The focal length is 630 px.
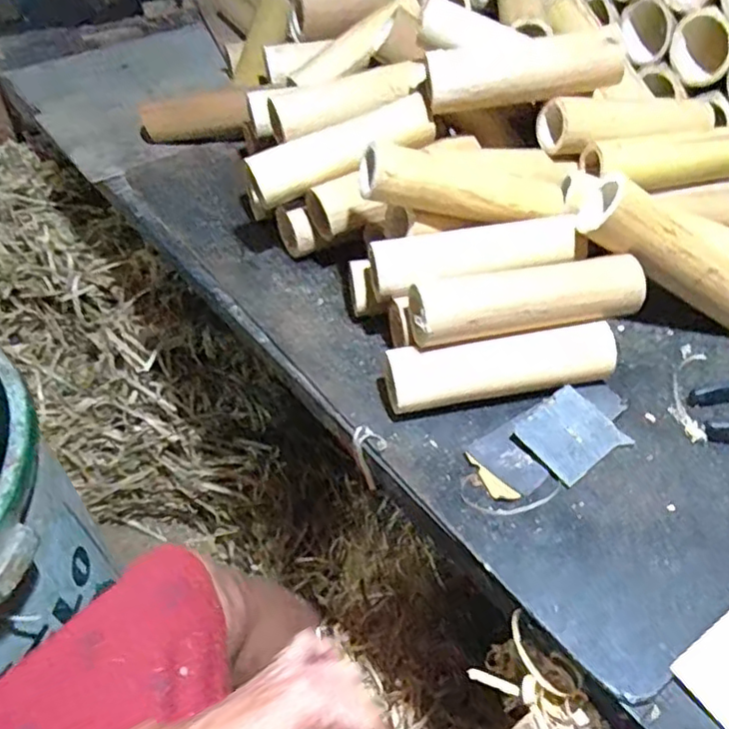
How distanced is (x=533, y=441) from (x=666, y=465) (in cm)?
10.0

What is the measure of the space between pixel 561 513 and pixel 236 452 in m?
0.679

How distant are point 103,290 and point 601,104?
0.723 meters

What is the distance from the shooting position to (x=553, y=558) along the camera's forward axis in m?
0.402

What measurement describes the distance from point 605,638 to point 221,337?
2.510ft

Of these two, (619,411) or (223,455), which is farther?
(223,455)

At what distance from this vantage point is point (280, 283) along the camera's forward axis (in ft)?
2.066

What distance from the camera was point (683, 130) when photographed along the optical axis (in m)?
0.613

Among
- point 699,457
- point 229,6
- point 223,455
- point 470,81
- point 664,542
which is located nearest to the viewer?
point 664,542

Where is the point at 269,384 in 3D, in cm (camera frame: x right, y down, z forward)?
(-15.0, 3.5, 102.8)

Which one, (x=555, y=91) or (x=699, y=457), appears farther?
(x=555, y=91)

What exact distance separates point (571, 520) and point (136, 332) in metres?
0.736

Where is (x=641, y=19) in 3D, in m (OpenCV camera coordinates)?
(0.296, -0.366, 0.678)

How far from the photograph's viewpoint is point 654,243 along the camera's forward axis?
495mm

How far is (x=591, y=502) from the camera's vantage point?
43.1cm

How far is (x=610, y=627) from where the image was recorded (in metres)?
0.366

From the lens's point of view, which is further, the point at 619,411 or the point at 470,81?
the point at 470,81

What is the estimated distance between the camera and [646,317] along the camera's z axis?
1.832ft

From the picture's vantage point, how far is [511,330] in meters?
0.484

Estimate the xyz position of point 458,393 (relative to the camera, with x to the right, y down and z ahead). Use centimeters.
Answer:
(7.3, 2.3, 48.4)

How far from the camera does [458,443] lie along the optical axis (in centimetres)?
47.7

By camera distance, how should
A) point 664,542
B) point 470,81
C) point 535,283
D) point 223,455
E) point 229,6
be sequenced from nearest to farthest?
1. point 664,542
2. point 535,283
3. point 470,81
4. point 223,455
5. point 229,6

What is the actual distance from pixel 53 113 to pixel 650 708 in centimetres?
104.1
